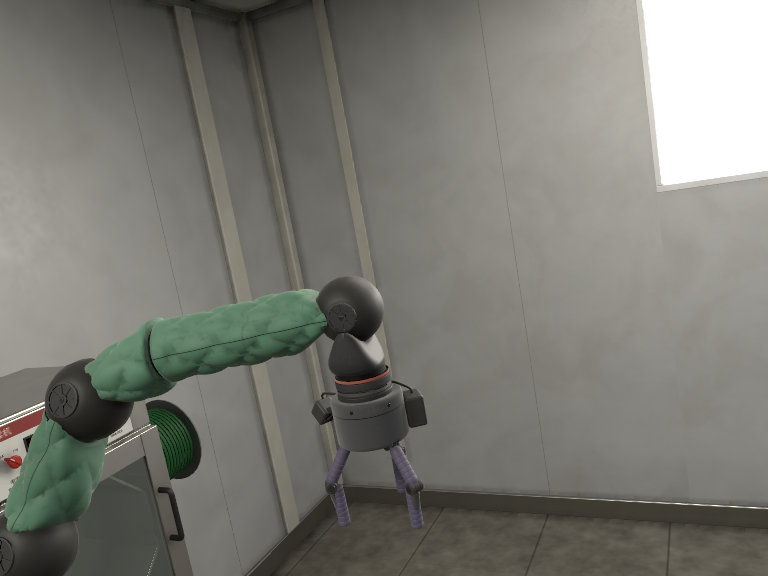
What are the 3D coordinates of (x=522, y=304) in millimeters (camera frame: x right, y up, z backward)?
(703, -84, -3310)

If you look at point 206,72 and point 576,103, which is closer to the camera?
point 576,103

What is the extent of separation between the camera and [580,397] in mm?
3290

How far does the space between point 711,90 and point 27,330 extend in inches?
115.06

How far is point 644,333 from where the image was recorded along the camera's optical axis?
309.1cm

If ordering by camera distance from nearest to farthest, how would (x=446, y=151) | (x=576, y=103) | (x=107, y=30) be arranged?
1. (x=107, y=30)
2. (x=576, y=103)
3. (x=446, y=151)

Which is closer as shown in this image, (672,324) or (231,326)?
(231,326)

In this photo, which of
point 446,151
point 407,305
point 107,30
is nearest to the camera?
point 107,30

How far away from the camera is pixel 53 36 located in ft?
8.312

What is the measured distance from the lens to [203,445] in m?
3.065

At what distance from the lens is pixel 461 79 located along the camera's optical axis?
10.470ft

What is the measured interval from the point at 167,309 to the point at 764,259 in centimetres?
262.9

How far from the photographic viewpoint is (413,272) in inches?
138.88

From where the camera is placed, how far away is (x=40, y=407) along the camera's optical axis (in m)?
1.690

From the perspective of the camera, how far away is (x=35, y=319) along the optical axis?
2.361 meters

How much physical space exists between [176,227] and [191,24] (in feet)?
3.373

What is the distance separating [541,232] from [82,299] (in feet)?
6.809

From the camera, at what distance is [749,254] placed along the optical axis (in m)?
2.834

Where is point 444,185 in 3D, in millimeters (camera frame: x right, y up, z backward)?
(310, 526, -3346)

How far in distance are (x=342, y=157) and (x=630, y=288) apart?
162.7cm

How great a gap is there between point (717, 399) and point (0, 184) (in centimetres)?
310.7

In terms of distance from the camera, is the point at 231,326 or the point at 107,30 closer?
the point at 231,326

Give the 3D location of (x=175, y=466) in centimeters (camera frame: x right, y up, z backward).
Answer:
(-79.0, -67.6, -247.2)
